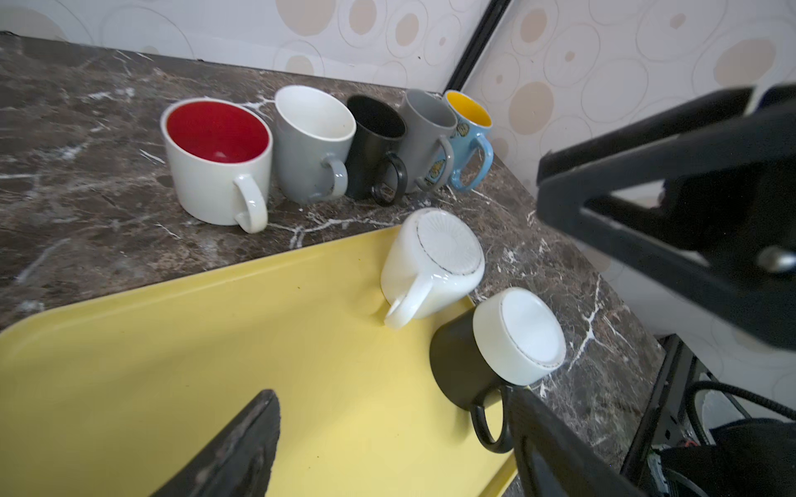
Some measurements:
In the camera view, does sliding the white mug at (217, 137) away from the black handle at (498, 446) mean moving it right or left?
Left.

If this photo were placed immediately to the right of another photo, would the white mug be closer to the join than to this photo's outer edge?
Yes.

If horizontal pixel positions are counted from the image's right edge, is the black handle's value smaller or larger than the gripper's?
Smaller.

